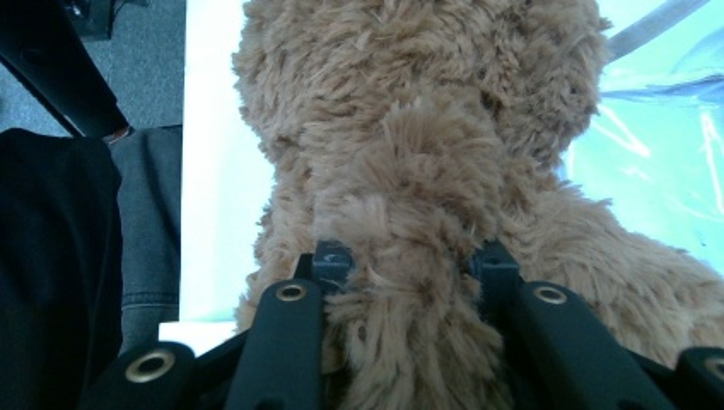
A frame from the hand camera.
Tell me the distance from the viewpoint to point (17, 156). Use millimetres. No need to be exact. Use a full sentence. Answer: The estimated depth of point (17, 156) from the camera is 308 millimetres.
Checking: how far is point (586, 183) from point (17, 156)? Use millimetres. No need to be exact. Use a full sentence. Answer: The estimated distance from point (17, 156) to point (586, 183) is 427 millimetres.
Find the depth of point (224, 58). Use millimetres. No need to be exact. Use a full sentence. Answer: In camera coordinates, point (224, 58) has a depth of 234 millimetres.
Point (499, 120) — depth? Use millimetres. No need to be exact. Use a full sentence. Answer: Relative to the camera, point (499, 120) sits at a depth of 97 millimetres.
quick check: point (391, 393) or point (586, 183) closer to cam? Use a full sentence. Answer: In the comparison between point (391, 393) and point (586, 183), the closer to the camera is point (391, 393).
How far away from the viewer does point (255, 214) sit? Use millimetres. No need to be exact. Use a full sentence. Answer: The distance between the camera and point (255, 214) comes out to 204 millimetres.
